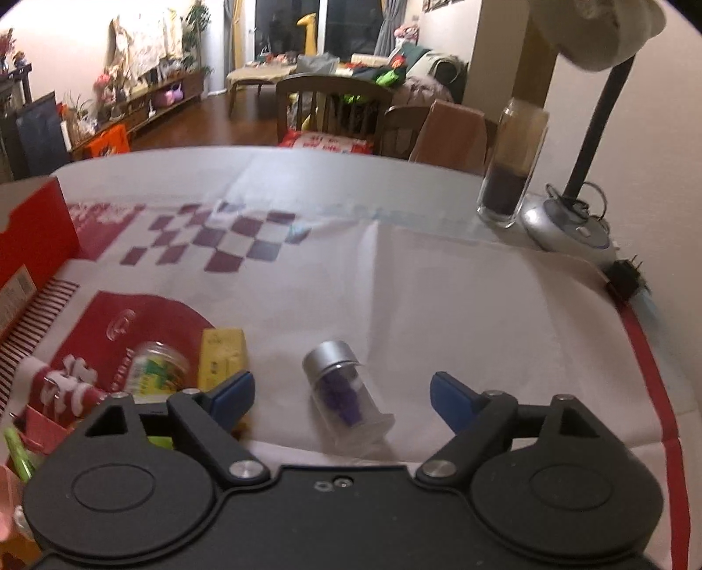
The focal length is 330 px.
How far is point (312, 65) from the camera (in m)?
1.94
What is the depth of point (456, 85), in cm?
155.6
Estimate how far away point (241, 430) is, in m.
0.21
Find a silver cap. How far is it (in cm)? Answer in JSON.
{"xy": [330, 357], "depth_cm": 22.3}
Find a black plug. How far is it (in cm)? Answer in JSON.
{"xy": [625, 279], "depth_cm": 32.2}
